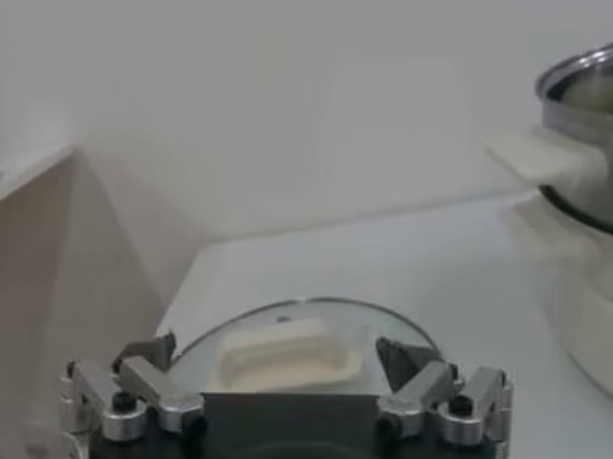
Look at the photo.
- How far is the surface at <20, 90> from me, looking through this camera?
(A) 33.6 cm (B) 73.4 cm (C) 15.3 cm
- B
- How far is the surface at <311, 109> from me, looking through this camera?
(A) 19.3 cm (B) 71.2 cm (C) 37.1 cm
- B
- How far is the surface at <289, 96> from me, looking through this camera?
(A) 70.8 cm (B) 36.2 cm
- A
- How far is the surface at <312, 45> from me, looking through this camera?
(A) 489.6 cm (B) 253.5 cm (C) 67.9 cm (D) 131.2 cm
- C
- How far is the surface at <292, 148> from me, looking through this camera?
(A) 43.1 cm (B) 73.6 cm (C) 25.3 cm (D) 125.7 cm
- B
